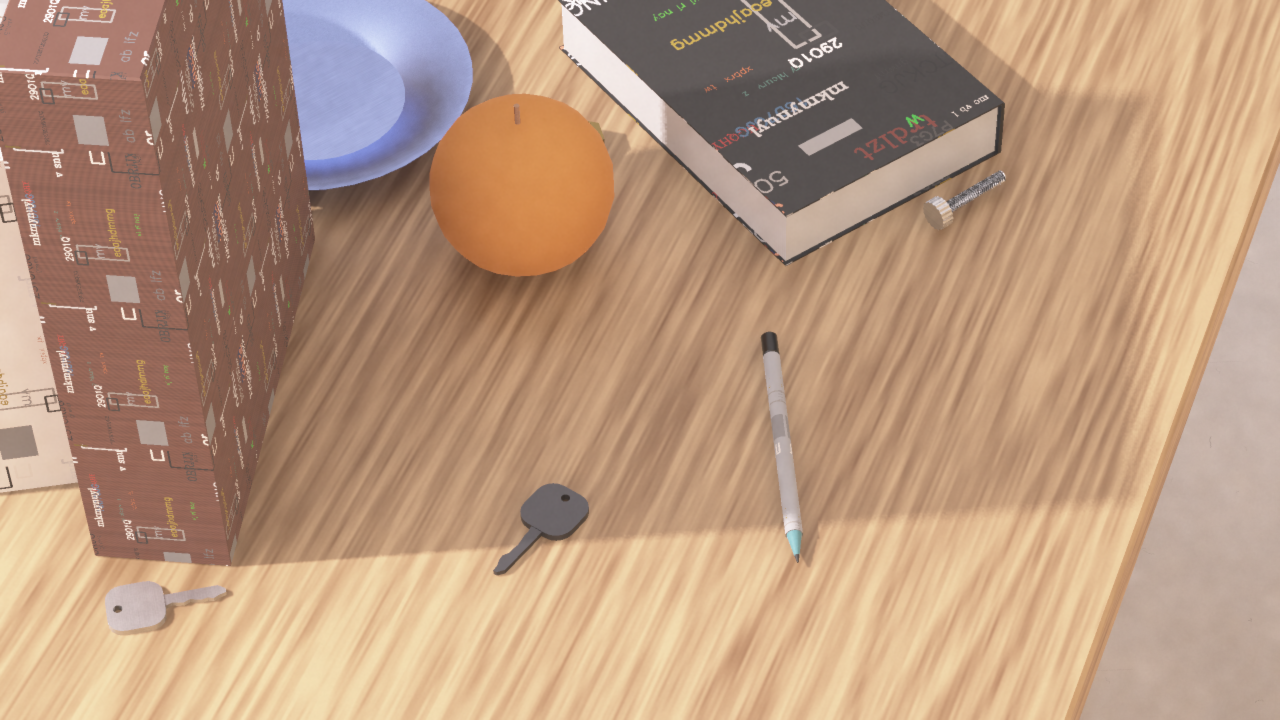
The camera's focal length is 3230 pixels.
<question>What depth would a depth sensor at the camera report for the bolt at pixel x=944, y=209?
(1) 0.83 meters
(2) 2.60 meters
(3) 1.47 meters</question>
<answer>(3)</answer>
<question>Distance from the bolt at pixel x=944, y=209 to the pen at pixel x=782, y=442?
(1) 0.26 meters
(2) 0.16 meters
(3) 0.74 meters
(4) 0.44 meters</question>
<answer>(2)</answer>
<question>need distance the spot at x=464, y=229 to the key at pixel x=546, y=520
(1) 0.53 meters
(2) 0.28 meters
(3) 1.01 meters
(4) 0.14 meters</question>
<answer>(4)</answer>
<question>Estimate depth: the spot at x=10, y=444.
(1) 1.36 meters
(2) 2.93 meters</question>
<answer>(1)</answer>
